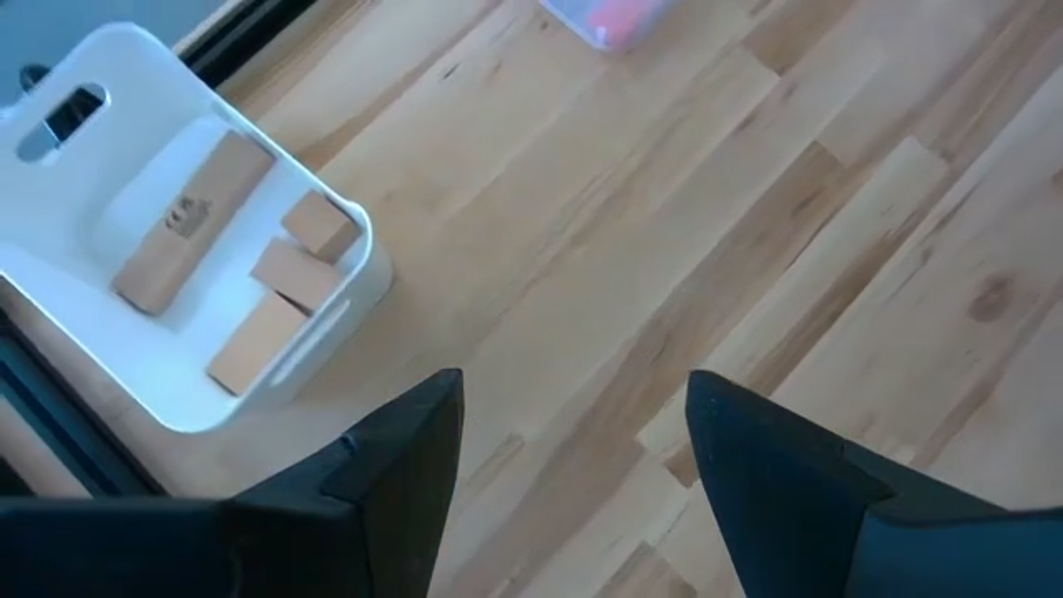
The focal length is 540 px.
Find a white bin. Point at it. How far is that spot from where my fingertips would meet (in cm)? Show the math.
Where the fingertips would meet: pixel (585, 398), depth ≈ 11.0 cm
White bin: pixel (137, 163), depth ≈ 34.5 cm
Forward = object depth − fingertip depth = 34.5 − 11.0 = 23.5 cm
Right of the fingertips ≈ -26.8 cm
Down from the fingertips ≈ -11.0 cm
Total distance = √(forward² + right² + down²) = √(23.5² + (-26.8)² + (-11.0)²) = 37.3 cm
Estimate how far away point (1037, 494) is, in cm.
32.4
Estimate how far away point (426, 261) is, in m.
0.344
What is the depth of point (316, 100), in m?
0.361
